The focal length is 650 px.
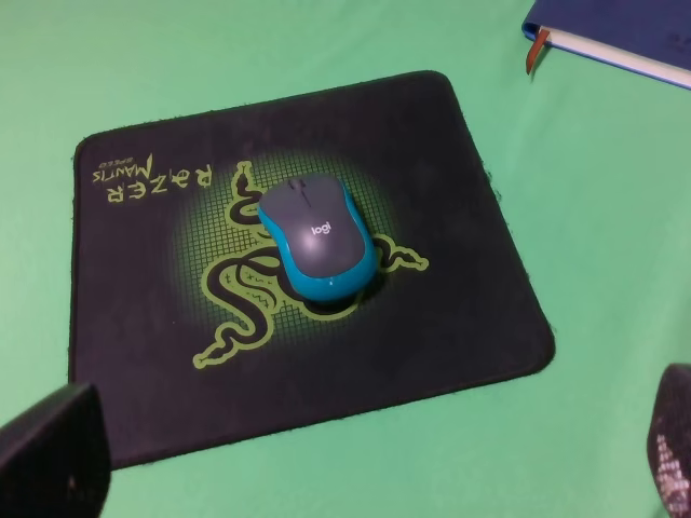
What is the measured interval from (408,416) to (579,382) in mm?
92

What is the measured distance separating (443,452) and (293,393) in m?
0.084

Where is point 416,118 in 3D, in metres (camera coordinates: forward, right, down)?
(0.451, 0.045, -0.100)

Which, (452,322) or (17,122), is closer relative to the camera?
(452,322)

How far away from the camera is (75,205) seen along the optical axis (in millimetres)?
431

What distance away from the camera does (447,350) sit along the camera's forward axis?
36.0 cm

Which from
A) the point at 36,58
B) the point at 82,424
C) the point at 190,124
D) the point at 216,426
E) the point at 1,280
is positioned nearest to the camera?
the point at 82,424

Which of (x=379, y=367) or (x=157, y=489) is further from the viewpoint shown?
(x=379, y=367)

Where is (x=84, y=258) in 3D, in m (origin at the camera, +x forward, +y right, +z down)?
(0.408, -0.165, -0.003)

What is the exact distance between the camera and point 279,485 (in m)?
0.330

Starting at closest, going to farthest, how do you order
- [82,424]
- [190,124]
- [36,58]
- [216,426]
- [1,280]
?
[82,424] < [216,426] < [1,280] < [190,124] < [36,58]

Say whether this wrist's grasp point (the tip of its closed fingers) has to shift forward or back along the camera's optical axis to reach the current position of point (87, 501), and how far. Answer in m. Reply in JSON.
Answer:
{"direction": "back", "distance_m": 0.037}

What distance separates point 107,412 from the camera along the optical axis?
35.0cm

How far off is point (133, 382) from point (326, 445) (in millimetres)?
113

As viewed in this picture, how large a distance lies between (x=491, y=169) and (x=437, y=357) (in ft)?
0.452

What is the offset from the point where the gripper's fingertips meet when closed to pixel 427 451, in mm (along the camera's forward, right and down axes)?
(210, 35, 66)

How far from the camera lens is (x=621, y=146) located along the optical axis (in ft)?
1.409

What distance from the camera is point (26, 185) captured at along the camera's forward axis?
446 mm

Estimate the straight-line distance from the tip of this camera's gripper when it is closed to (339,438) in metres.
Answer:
0.225

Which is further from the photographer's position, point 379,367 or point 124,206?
point 124,206

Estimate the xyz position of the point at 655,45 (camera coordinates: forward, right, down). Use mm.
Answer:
(451, 208, -148)

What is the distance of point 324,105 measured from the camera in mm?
462

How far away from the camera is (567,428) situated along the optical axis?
337 mm

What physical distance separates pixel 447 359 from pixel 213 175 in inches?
7.80

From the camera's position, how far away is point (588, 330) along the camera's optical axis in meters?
0.364

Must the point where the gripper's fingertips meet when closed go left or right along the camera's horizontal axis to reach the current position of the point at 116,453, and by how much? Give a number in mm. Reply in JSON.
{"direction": "left", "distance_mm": 37}

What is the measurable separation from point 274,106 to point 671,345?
296 mm
